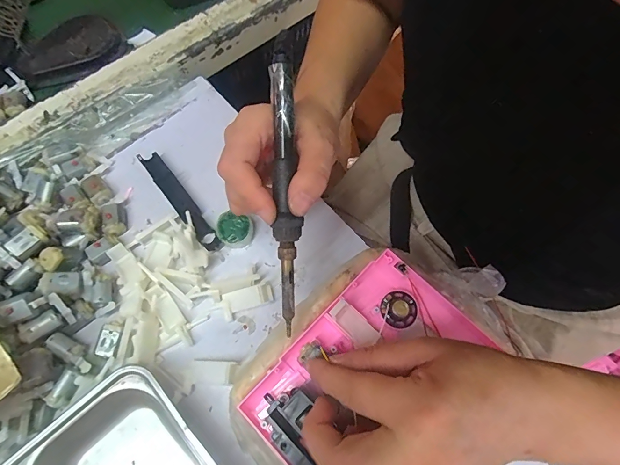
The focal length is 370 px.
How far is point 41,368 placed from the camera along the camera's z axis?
0.888ft

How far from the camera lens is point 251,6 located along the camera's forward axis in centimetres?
44.7

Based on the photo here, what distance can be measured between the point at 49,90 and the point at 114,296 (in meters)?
0.247

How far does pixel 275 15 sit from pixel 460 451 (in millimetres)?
487

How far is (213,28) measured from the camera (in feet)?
1.408

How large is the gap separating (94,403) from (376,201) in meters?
0.324

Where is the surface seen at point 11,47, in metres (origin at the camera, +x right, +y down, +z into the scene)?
(-0.322, -0.200, 0.402)

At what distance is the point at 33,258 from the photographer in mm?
300

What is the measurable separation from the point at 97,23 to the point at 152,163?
0.670ft

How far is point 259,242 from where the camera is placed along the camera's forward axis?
347mm

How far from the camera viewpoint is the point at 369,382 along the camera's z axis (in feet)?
0.668

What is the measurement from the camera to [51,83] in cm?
39.9

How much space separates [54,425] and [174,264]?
14.3cm

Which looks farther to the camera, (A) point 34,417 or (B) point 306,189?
(A) point 34,417

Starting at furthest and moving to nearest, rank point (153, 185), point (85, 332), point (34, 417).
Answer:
point (153, 185) → point (85, 332) → point (34, 417)

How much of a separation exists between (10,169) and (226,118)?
8.32 inches

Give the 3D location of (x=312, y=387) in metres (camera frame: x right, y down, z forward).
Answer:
(0.002, 0.114, 0.274)

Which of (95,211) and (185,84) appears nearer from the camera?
(95,211)

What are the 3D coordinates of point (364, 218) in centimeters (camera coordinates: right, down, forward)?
(6.2, -1.6, 42.1)

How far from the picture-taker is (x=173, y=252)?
0.339 meters

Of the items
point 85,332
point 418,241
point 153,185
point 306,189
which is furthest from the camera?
point 418,241

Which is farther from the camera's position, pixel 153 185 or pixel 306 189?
pixel 153 185

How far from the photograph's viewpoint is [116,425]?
0.922ft
